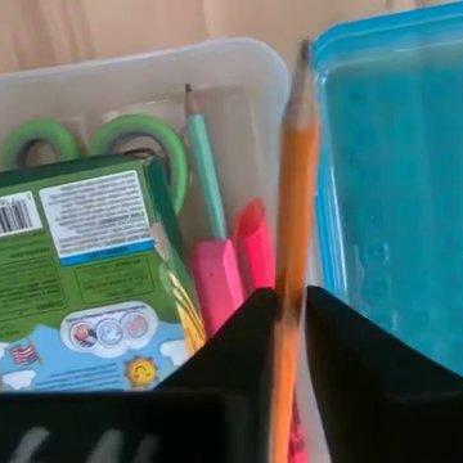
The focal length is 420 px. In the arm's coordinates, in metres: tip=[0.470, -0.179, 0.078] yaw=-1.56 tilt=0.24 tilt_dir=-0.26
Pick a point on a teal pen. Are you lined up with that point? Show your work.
Teal pen: at (208, 181)
Going straight down, the gripper lands at: (268, 256)
Offset right in the picture ~ -0.025 m
Offset up in the picture ~ 0.030 m
Picture right, in the arm's axes = (cos(yaw), sin(yaw)) = (cos(-1.56), sin(-1.56)) = (0.011, -1.000)
Picture up, in the arm's axes = (-sin(yaw), cos(yaw)) = (1.000, 0.011)
Move = offset right * picture right + offset up * picture up = -0.025 * (0.011, -1.000) + 0.030 * (1.000, 0.011) = (0.030, 0.025) m
Goal = tip + move = (0.470, -0.179) + (0.030, 0.025) = (0.500, -0.154) m
Distance to move = sqrt(0.030**2 + 0.025**2) = 0.039 m
Lined up (within 0.02 m)? 0.039 >= 0.02, so no
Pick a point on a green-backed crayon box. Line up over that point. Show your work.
Green-backed crayon box: at (54, 283)
Going straight down, the gripper lands at: (268, 256)
Offset right in the picture ~ -0.076 m
Offset up in the picture ~ -0.003 m
Picture right, in the arm's axes = (cos(yaw), sin(yaw)) = (cos(-1.56), sin(-1.56)) = (0.011, -1.000)
Picture up, in the arm's axes = (-sin(yaw), cos(yaw)) = (1.000, 0.011)
Move = offset right * picture right + offset up * picture up = -0.076 * (0.011, -1.000) + (-0.003) * (1.000, 0.011) = (-0.004, 0.076) m
Goal = tip + move = (0.470, -0.179) + (-0.004, 0.076) = (0.466, -0.103) m
Distance to move = sqrt((-0.004)**2 + 0.076**2) = 0.076 m
Lined up already (within 0.02 m)? 0.076 >= 0.02, so no
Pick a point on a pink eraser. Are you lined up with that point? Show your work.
Pink eraser: at (214, 275)
Going straight down, the gripper lands at: (268, 256)
Offset right in the picture ~ -0.023 m
Offset up in the picture ~ -0.008 m
Picture right, in the arm's axes = (cos(yaw), sin(yaw)) = (cos(-1.56), sin(-1.56)) = (0.011, -1.000)
Picture up, in the arm's axes = (-sin(yaw), cos(yaw)) = (1.000, 0.011)
Move = offset right * picture right + offset up * picture up = -0.023 * (0.011, -1.000) + (-0.008) * (1.000, 0.011) = (-0.008, 0.023) m
Goal = tip + move = (0.470, -0.179) + (-0.008, 0.023) = (0.462, -0.156) m
Distance to move = sqrt((-0.008)**2 + 0.023**2) = 0.024 m
Lined up (within 0.02 m)? 0.024 >= 0.02, so no
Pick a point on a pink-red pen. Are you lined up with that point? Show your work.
Pink-red pen: at (252, 238)
Going straight down, the gripper lands at: (268, 256)
Offset right in the picture ~ -0.007 m
Offset up in the picture ~ 0.008 m
Picture right, in the arm's axes = (cos(yaw), sin(yaw)) = (cos(-1.56), sin(-1.56)) = (0.011, -1.000)
Picture up, in the arm's axes = (-sin(yaw), cos(yaw)) = (1.000, 0.011)
Move = offset right * picture right + offset up * picture up = -0.007 * (0.011, -1.000) + 0.008 * (1.000, 0.011) = (0.008, 0.007) m
Goal = tip + move = (0.470, -0.179) + (0.008, 0.007) = (0.478, -0.172) m
Distance to move = sqrt(0.008**2 + 0.007**2) = 0.011 m
Lined up (within 0.02 m)? 0.011 < 0.02, so yes
